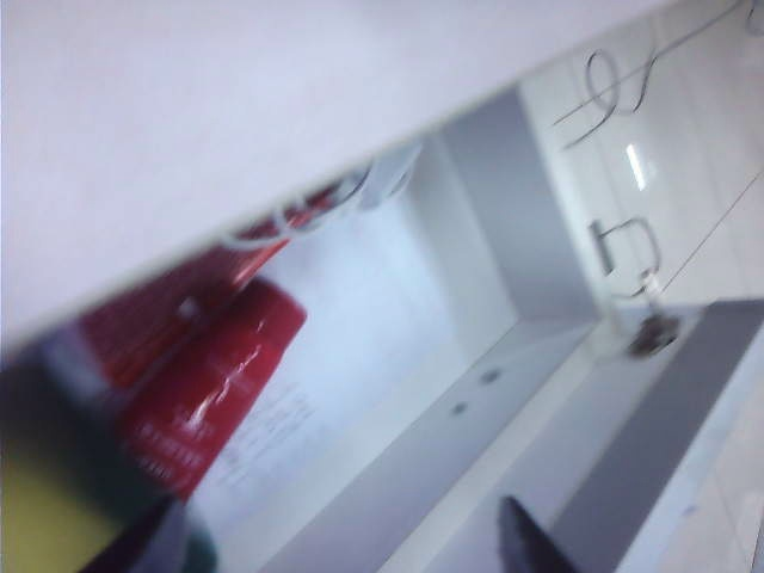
Are both of these false from the camera's view: 'the red tube is left of the gripper' and 'the gripper is right of the red tube'?
=> No.
Taking x to grow rightward, would the offset dx = x_centre - x_object for the drawer seen at (501, 393) be positive or negative?
=> Negative.
After exchanging the two side halves of this picture, would the left half contain the part of the drawer seen at (501, 393)?
=> Yes.
